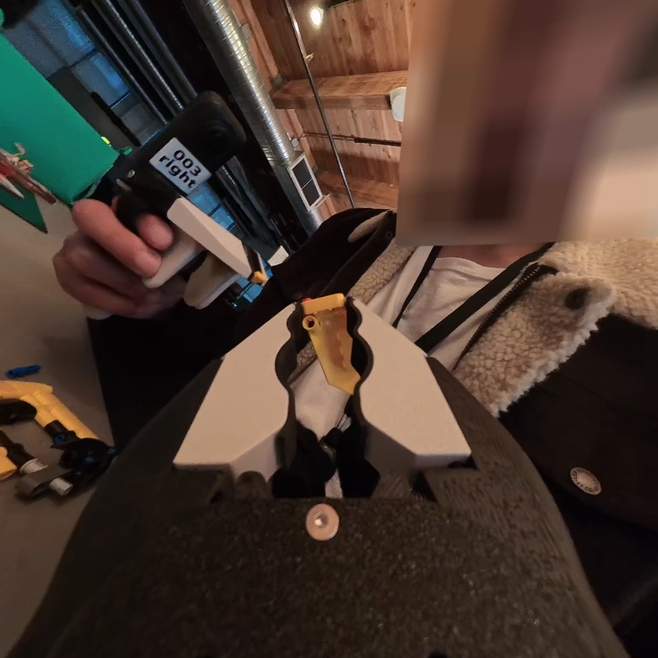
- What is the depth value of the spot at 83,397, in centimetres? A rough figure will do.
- 22 centimetres
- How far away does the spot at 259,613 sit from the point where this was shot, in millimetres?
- 40 millimetres
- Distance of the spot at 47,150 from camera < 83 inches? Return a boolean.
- True
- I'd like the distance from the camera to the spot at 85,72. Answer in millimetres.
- 4436 millimetres
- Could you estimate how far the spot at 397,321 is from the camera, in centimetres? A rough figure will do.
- 31 centimetres
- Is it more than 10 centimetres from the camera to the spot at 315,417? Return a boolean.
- True
